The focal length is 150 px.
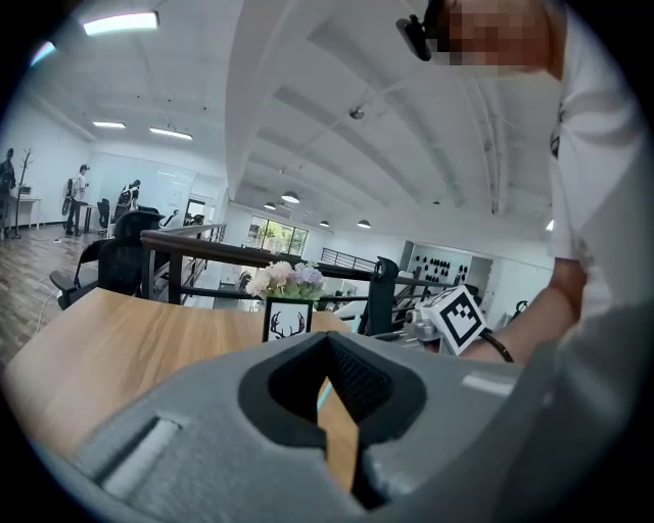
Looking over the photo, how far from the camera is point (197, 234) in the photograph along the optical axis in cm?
149.9

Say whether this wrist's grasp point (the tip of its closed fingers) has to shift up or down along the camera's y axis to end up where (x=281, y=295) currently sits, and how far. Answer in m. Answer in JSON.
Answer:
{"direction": "down", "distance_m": 0.060}

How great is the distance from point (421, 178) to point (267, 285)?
4.949 m

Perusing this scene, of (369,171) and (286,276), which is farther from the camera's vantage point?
(369,171)

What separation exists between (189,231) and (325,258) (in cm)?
575.8

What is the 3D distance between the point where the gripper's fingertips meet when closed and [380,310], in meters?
1.038

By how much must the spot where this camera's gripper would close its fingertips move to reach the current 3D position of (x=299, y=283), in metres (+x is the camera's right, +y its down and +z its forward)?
(-0.091, 0.023, 0.365)

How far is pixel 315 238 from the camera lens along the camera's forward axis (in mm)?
6600

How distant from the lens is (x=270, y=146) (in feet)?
11.692

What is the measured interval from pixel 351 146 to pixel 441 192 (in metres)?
3.115

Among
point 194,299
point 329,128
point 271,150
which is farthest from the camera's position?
point 271,150

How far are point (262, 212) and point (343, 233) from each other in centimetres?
359.5

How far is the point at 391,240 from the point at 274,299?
22.037 ft

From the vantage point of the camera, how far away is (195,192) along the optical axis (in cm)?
367.5

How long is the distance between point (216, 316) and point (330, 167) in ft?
15.734

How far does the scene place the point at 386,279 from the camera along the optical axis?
1085mm

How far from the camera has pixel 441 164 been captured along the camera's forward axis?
2810 mm

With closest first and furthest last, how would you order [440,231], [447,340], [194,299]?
[447,340] → [194,299] → [440,231]

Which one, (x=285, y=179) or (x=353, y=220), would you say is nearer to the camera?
(x=285, y=179)

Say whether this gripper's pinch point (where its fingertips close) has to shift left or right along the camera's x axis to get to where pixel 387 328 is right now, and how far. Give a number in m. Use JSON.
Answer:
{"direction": "right", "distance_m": 0.464}

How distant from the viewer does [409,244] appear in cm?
627.9

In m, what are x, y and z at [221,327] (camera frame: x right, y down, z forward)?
(-0.390, 0.254, 0.480)

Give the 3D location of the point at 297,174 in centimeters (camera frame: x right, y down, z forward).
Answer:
(-98.3, -293.0, 486.9)

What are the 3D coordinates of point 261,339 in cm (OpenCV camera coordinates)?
(-23.8, 29.5, 50.1)

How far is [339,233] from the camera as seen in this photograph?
679.2cm

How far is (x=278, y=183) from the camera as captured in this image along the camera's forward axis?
5.601 meters

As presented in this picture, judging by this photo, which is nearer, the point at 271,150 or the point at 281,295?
the point at 281,295
